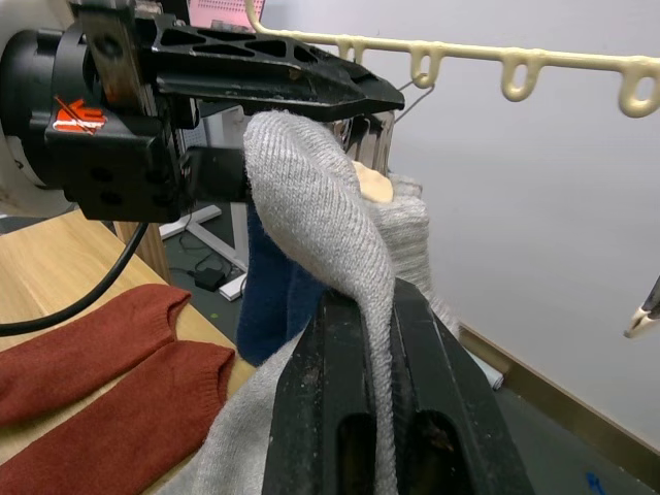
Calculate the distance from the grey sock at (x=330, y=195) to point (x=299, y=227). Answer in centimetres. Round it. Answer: approx. 1 cm
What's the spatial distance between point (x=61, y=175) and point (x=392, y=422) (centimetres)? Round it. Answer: approx. 11 cm
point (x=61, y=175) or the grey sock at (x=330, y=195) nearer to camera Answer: the grey sock at (x=330, y=195)
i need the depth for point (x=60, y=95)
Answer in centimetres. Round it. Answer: approx. 11 cm
